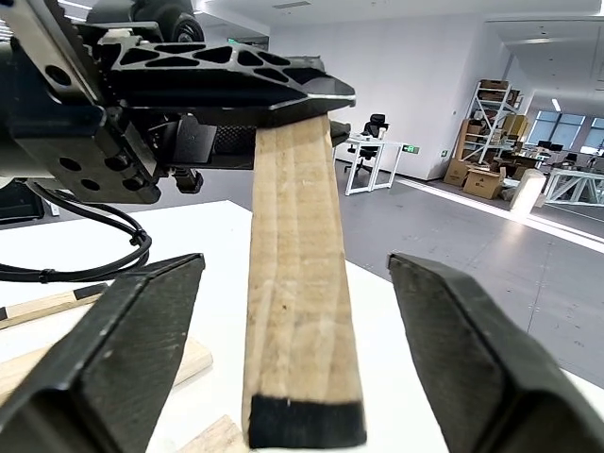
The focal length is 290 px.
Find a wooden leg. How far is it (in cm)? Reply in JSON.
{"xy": [303, 395], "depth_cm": 6.7}
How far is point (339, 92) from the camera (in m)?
0.112
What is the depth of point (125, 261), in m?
0.179
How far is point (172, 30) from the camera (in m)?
0.139
